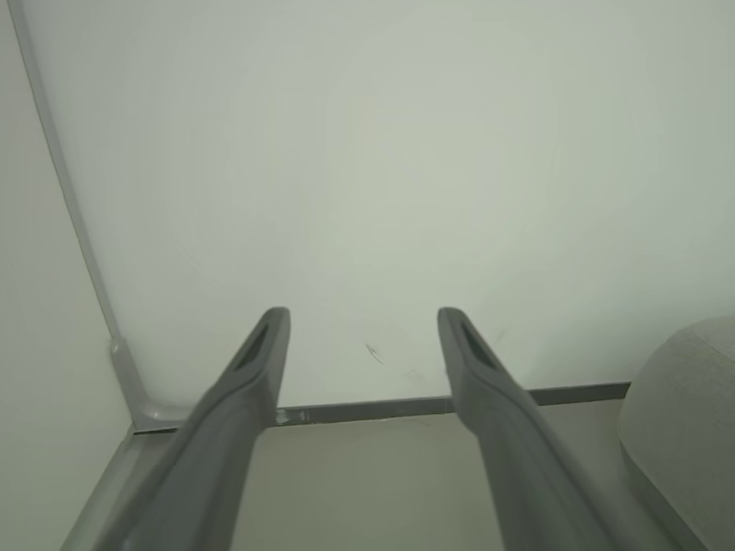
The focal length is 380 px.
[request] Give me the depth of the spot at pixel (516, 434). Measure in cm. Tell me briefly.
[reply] The estimated depth of the spot at pixel (516, 434) from the camera is 6.1 centimetres.
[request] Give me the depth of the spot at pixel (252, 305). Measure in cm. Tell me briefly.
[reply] The estimated depth of the spot at pixel (252, 305) from the camera is 71.1 centimetres.
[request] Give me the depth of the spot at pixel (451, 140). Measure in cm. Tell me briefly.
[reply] The estimated depth of the spot at pixel (451, 140) from the camera is 62.6 centimetres.
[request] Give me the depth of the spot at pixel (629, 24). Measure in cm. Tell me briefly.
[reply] The estimated depth of the spot at pixel (629, 24) from the camera is 56.6 centimetres.
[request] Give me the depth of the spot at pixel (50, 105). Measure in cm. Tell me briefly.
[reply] The estimated depth of the spot at pixel (50, 105) from the camera is 57.4 centimetres.
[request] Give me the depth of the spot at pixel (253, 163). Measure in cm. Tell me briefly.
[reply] The estimated depth of the spot at pixel (253, 163) from the camera is 62.3 centimetres.
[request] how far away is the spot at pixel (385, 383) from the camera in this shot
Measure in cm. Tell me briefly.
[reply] Measured from the camera, the spot at pixel (385, 383) is 80.0 centimetres away.
